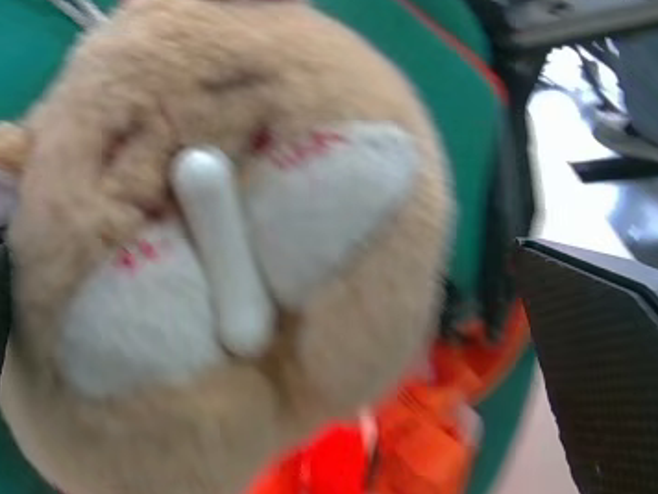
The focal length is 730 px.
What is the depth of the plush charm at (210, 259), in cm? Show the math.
Actual size ≈ 6.0 cm
Endpoints: (70, 58), (325, 424)
Size in the image = √((325 - 70)² + (424 - 58)²) = 446 px
Depth = focal length · actual size / size in the image = 730 · 6.0 / 446 = 9.8 cm
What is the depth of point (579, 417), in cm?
8.6
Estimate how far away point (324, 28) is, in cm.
10.2
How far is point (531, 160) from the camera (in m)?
0.201
